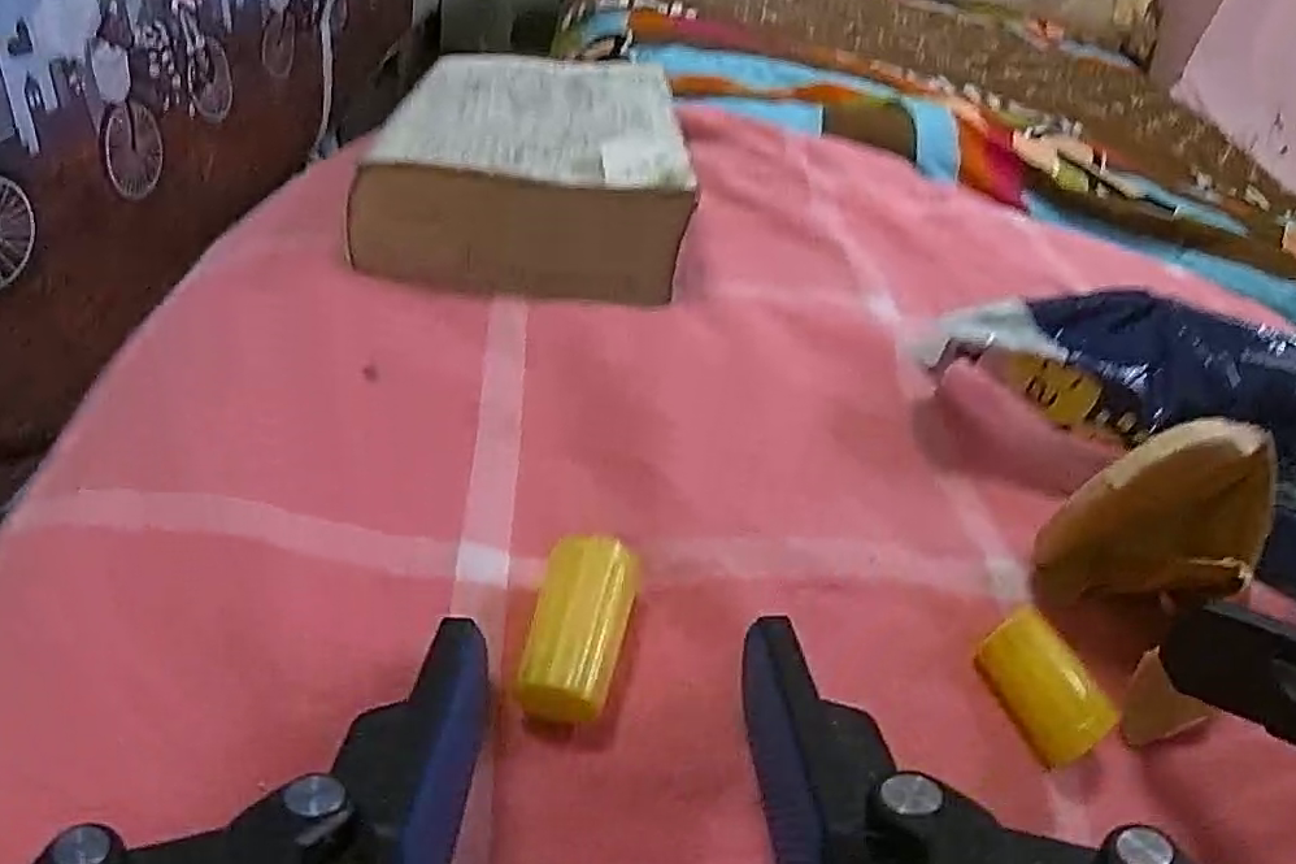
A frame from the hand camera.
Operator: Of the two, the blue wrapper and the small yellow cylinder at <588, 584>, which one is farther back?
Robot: blue wrapper
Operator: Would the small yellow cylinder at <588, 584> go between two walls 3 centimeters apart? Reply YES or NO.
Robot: YES.
